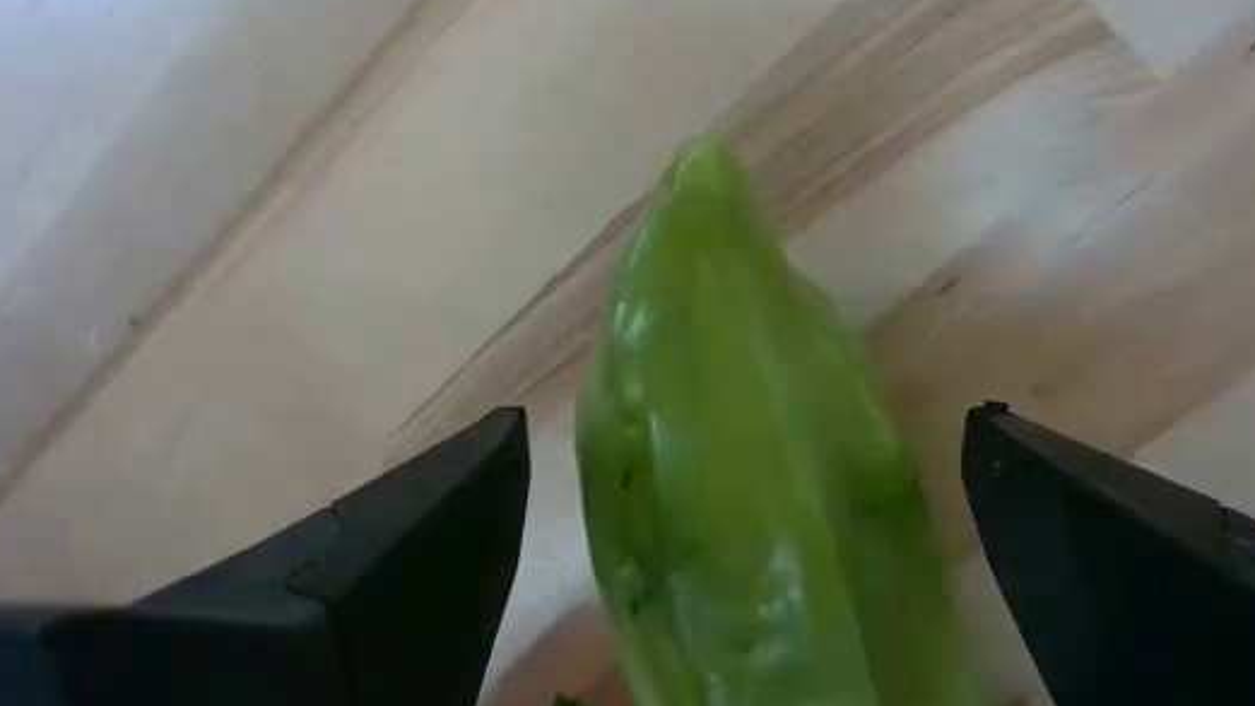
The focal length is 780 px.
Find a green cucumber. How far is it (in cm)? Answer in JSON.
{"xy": [731, 514], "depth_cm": 9.3}
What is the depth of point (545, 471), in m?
0.15
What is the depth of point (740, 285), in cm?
9.7
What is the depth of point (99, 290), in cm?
16.8
